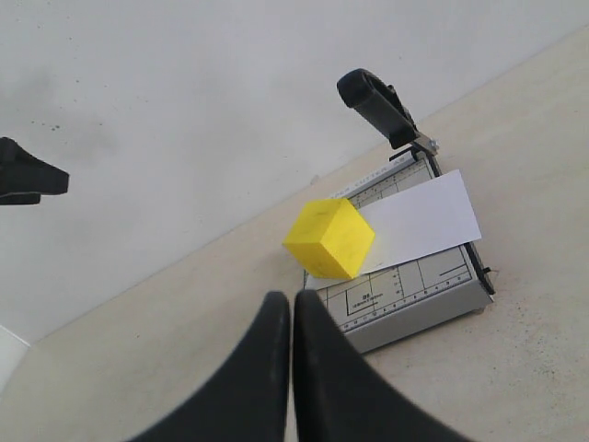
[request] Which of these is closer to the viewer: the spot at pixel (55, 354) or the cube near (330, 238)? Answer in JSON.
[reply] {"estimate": "cube near (330, 238)"}
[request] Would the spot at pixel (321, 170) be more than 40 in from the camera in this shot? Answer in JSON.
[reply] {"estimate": false}
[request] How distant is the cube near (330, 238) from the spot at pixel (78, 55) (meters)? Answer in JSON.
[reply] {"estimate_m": 0.465}
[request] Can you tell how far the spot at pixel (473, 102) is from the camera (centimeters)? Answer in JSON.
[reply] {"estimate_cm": 62.6}
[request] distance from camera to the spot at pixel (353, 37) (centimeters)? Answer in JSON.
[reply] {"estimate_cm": 61.1}
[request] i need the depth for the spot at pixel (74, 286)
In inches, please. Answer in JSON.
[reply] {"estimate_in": 36.4}
